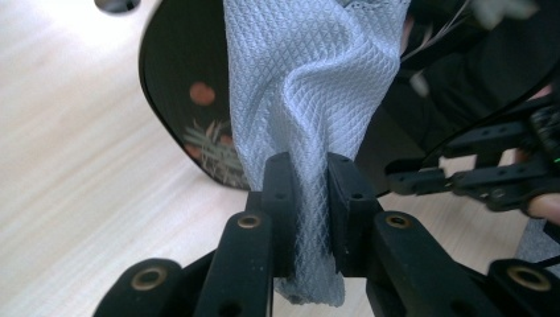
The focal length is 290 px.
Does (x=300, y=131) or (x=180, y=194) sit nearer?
(x=300, y=131)

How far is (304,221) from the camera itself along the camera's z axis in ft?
0.301

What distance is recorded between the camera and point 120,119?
0.914 feet

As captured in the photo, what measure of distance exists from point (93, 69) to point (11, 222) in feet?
0.521

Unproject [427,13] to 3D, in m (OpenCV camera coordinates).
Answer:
(0.059, -0.058, 0.114)

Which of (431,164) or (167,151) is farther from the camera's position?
(167,151)

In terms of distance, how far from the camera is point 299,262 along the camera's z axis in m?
0.088

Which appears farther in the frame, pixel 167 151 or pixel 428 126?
pixel 167 151

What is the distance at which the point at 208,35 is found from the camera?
127 millimetres

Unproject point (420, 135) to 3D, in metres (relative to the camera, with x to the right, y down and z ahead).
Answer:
(0.090, -0.015, 0.183)

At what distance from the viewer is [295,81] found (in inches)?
3.69

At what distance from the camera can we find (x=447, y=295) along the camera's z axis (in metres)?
0.048

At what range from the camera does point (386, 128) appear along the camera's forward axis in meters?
0.180

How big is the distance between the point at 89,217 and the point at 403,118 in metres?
0.257

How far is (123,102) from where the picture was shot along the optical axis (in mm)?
286

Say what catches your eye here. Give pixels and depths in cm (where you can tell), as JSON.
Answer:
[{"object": "dark plate", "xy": [192, 105], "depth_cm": 16.9}, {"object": "white mesh cloth", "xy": [311, 99]}]

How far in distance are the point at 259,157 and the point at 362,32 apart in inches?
2.23

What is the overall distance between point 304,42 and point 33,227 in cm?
26.7
